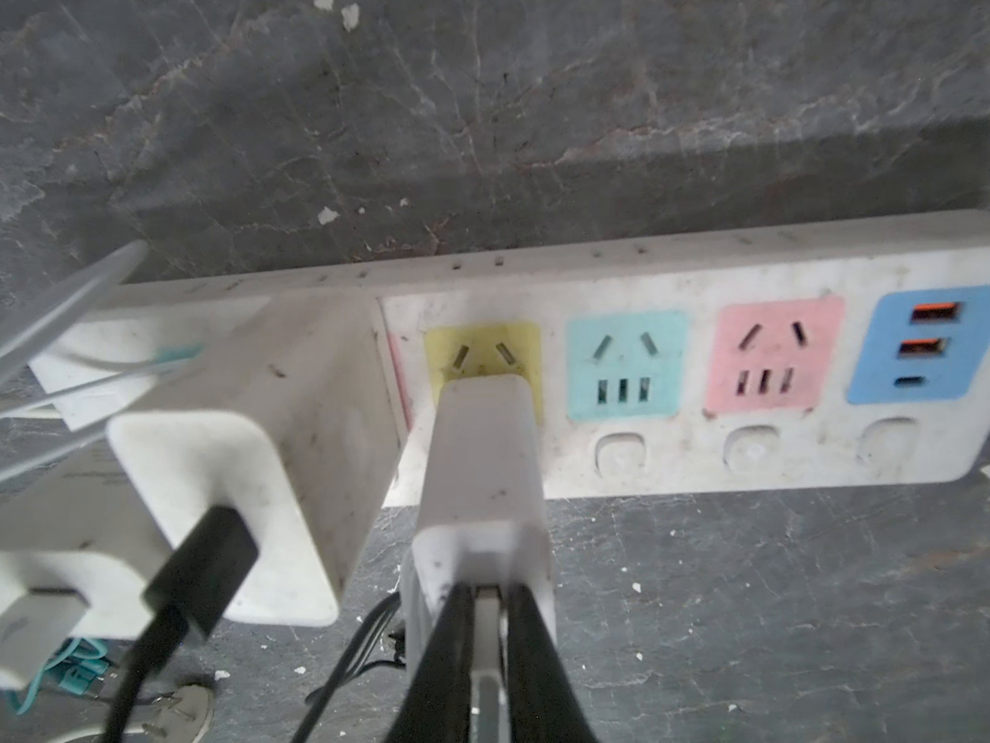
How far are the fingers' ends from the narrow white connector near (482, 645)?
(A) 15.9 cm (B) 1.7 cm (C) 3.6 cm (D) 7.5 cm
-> B
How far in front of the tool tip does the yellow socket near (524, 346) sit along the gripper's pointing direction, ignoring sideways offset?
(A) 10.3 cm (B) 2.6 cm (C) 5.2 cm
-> C
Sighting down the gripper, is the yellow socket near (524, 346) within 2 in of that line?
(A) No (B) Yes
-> B
